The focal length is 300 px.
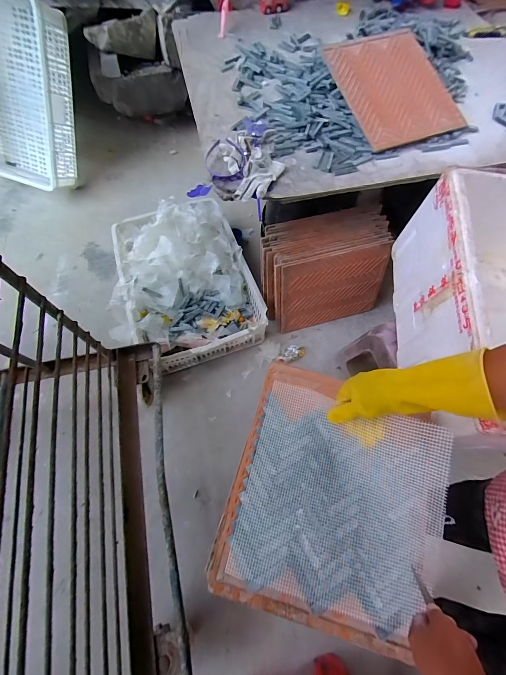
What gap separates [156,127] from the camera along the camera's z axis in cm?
132.6

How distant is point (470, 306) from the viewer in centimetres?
50.1

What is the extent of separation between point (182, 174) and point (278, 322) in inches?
29.20

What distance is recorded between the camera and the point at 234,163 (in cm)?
70.4

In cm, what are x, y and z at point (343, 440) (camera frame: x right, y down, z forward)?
(15.2, 17.3, 51.0)

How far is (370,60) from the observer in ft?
2.640

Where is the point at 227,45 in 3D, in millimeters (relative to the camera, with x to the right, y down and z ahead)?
(-76, -858, 895)

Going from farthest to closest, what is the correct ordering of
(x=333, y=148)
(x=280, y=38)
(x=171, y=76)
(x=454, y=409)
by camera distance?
(x=171, y=76), (x=280, y=38), (x=333, y=148), (x=454, y=409)

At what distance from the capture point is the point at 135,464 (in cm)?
73.4

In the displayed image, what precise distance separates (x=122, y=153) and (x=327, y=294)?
1092 mm

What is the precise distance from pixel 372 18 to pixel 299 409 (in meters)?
1.361

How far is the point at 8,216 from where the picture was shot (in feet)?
3.750

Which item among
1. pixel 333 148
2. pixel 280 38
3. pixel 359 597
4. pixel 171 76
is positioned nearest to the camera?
pixel 359 597

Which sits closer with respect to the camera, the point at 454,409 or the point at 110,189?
the point at 454,409

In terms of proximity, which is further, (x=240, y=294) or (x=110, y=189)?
(x=110, y=189)

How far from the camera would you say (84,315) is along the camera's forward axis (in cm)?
105.7

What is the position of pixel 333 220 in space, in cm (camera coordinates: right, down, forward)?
(23.3, -33.8, 87.6)

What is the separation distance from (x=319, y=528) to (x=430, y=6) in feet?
5.708

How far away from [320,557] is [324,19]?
4.891 ft

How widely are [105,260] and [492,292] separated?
120.4 cm

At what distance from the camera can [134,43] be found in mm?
1012

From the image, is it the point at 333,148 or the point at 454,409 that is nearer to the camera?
the point at 454,409

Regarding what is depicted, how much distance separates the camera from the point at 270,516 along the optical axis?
0.467 m
